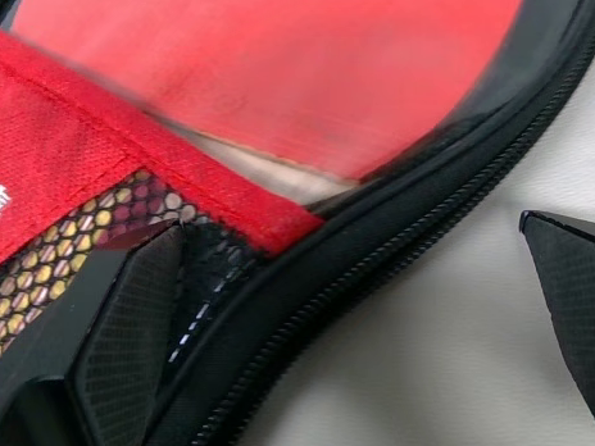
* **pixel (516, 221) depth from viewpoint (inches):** 4.2
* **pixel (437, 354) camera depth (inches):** 4.1
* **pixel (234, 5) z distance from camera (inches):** 5.3
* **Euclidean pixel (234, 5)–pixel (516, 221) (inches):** 3.6
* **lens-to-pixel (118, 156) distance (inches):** 4.7
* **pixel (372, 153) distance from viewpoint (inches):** 4.2
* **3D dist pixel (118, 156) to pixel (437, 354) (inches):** 3.3
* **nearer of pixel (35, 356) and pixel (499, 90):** pixel (35, 356)
